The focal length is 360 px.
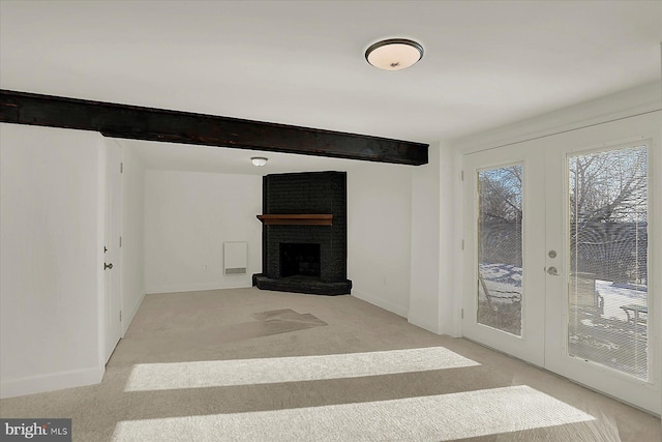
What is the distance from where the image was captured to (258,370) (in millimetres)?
3027

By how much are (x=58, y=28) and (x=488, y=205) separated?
3584 millimetres

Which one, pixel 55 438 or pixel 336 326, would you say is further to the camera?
pixel 336 326

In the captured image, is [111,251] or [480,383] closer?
[480,383]

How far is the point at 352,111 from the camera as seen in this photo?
116 inches

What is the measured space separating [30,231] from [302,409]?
235cm

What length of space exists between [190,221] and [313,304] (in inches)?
109

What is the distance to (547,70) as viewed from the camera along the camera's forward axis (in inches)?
84.0

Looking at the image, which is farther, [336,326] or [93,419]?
[336,326]

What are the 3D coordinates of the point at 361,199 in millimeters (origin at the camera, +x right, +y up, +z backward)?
(511, 364, -5996)

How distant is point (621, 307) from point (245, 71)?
3.03 meters

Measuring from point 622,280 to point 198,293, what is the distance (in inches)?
226

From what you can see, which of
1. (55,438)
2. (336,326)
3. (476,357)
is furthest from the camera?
(336,326)

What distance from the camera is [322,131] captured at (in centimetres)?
359

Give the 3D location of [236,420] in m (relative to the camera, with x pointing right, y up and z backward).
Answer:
(-0.60, -1.26, -2.25)

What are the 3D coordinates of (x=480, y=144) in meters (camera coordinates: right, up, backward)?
(1.55, 0.79, -3.71)

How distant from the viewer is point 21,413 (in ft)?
7.66

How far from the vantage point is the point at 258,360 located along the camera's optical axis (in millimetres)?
3236

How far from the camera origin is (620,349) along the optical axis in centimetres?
255

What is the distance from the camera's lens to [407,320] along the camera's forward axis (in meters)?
4.63

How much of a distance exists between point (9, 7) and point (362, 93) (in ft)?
6.17

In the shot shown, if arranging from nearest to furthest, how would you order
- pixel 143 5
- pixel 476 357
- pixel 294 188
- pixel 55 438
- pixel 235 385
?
pixel 143 5
pixel 55 438
pixel 235 385
pixel 476 357
pixel 294 188

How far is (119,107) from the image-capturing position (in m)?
2.81
